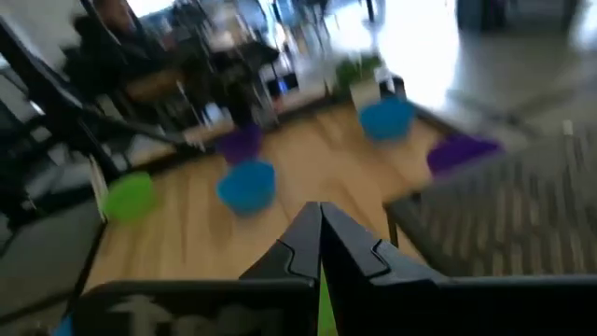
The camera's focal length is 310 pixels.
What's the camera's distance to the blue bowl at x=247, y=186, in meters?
0.602 meters
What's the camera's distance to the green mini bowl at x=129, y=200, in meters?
0.642 meters
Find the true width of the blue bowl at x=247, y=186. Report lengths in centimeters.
11.2 centimeters
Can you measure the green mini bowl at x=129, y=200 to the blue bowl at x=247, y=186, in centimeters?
26.4 centimeters
